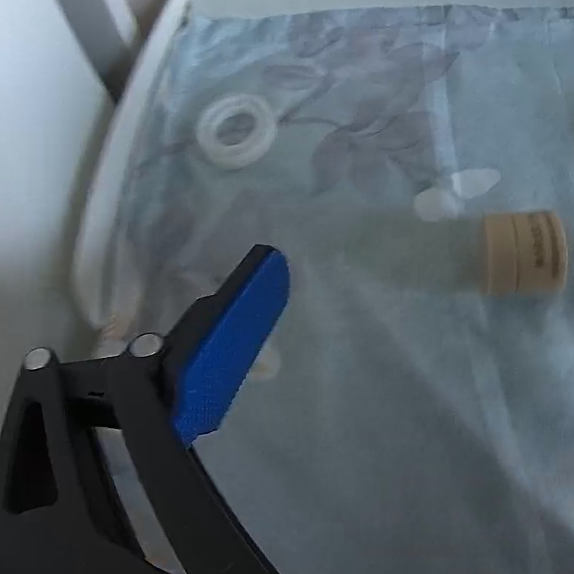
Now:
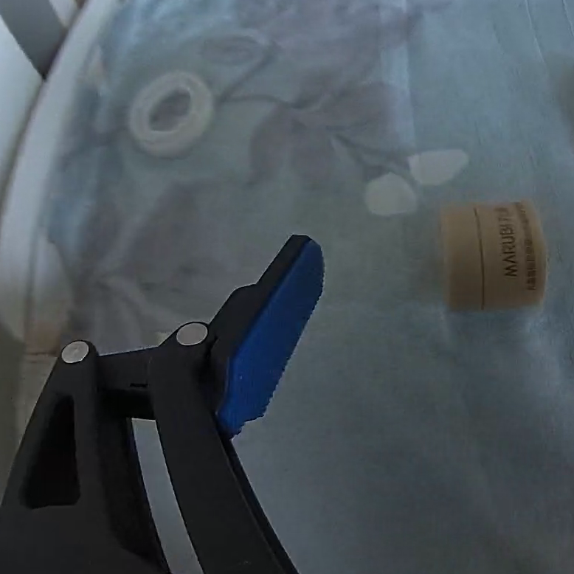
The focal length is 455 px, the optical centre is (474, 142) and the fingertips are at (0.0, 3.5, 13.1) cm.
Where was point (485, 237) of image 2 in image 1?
[520, 239]
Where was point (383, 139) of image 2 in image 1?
[429, 158]
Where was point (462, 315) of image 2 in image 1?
[497, 302]
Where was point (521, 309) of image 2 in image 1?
[544, 298]
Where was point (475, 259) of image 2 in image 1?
[511, 256]
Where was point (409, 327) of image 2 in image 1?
[454, 312]
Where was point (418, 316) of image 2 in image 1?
[461, 303]
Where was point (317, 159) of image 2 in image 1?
[372, 174]
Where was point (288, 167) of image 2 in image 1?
[346, 180]
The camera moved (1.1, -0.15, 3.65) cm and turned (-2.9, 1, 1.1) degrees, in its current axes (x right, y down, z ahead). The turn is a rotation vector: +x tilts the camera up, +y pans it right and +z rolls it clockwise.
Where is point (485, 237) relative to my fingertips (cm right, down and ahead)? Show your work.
Match in image 1: (520, 239)
Lens distortion: small
With the camera's turn undone = (520, 239) rotated by (2.9, -1, -1.1) degrees = (513, 214)
Shift in x = 513 - 485 = 28 px
Pixels from centre = 513 - 474 = 39 px
Depth = (focal length × move right - pixels from centre × move ahead) / shift = (455 × 1.1 - 39 × 3.65) / 28 = (500.5 - 142.35) / 28 = 358.15 / 28 = 12.8 cm
Right of the camera = (x - centre x) × depth / focal length = (485 - 474) × 12.8 / 455 = 0.3 cm
Down from the camera = (y - centre y) × depth / focal length = (237 - 142) × 12.8 / 455 = 2.7 cm
Offset = (right, down, depth) - fingertips = (0.3, 2.7, 12.8) - (0.0, 3.5, 13.1) = (0.3, -0.8, -0.3) cm
Between the fingers? yes
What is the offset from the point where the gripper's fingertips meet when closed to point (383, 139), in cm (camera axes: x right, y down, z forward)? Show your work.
Match in image 1: (429, 158)
Lens distortion: small
With the camera's turn undone = (429, 158) rotated by (2.9, -1, -1.1) degrees = (421, 136)
Shift in x = 421 - 383 = 38 px
Pixels from centre = 421 - 474 = -53 px
Depth = (focal length × move right - pixels from centre × move ahead) / shift = (455 × 1.1 - (-53) × 3.65) / 38 = (500.5 - (-193.45)) / 38 = 693.95 / 38 = 18.3 cm
Right of the camera = (x - centre x) × depth / focal length = (383 - 474) × 18.3 / 455 = -3.7 cm
Down from the camera = (y - centre y) × depth / focal length = (139 - 142) × 18.3 / 455 = -0.1 cm
Offset = (right, down, depth) - fingertips = (-3.7, -0.1, 18.3) - (0.0, 3.5, 13.1) = (-3.7, -3.6, 5.2) cm
Between the fingers? no
